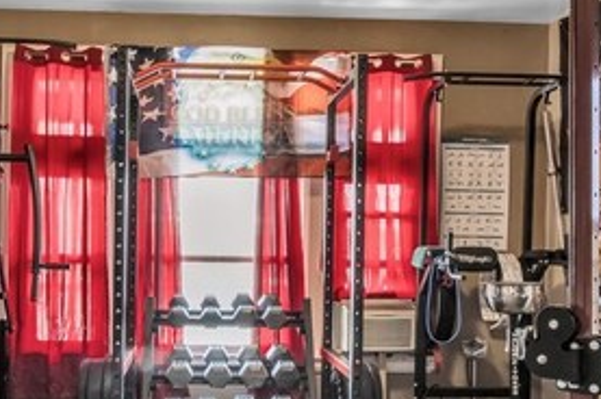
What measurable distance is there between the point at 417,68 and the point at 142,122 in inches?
72.4

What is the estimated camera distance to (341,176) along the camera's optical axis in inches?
146

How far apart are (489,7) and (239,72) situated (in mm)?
1721

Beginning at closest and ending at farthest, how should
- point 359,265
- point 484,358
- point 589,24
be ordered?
point 589,24 → point 359,265 → point 484,358

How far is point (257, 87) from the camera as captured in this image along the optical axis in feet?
11.2

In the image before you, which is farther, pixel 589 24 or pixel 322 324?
pixel 322 324

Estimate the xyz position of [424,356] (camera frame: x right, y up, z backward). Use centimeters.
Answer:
(68, -90, -350)

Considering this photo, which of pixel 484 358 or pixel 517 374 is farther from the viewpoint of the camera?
pixel 484 358

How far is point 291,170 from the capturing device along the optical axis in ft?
11.2

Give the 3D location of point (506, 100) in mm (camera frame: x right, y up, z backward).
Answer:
(1312, 616, -4393)

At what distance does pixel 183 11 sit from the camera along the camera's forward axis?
4.00m

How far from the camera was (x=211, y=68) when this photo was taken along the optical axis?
3181mm

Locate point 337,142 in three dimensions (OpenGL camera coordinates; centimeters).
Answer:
(18, 30, -352)

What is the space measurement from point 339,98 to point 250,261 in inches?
46.9

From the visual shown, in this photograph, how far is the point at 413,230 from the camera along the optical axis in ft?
13.4

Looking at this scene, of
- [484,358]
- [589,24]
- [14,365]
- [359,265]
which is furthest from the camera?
[484,358]

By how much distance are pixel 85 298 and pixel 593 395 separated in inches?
117

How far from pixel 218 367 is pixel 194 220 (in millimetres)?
1200

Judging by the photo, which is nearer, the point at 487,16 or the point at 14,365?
the point at 14,365

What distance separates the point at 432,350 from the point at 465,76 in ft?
5.45

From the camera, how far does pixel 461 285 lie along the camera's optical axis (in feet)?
12.3

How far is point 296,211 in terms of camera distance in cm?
396

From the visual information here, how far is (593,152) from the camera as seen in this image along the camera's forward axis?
4.89 feet
